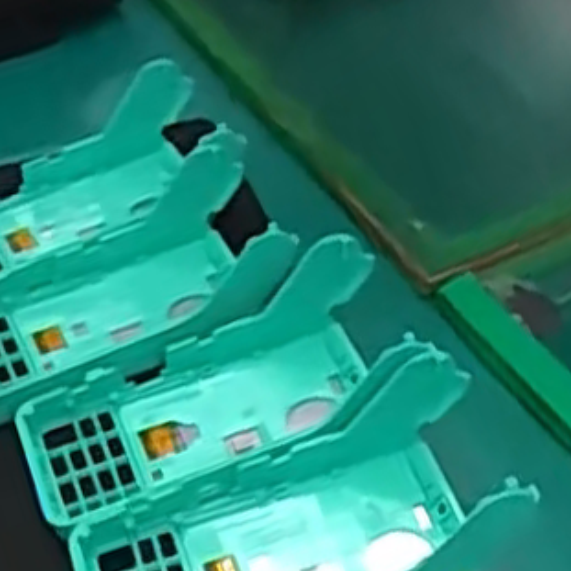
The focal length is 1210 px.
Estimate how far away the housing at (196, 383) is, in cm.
53.2
